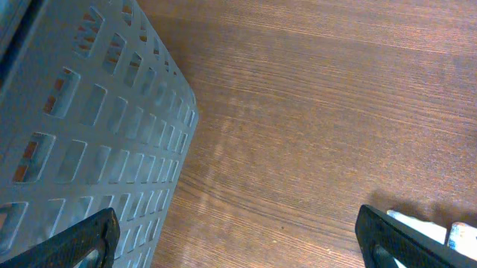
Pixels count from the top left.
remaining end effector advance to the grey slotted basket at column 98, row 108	3.0 inches
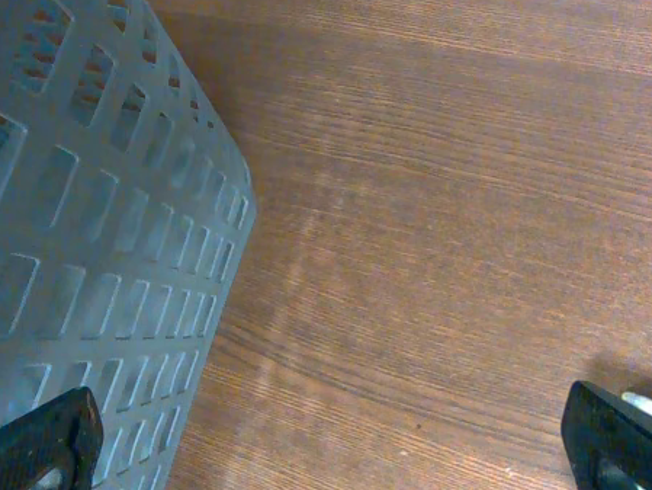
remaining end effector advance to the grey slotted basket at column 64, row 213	3.1 inches
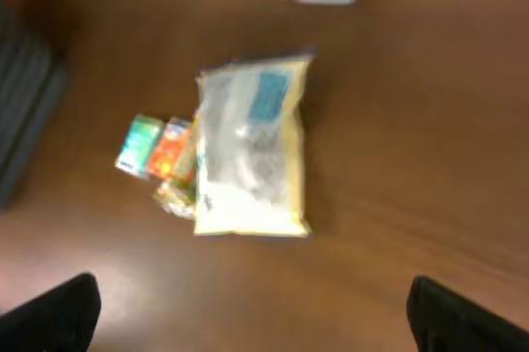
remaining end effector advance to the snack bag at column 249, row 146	10.1 inches
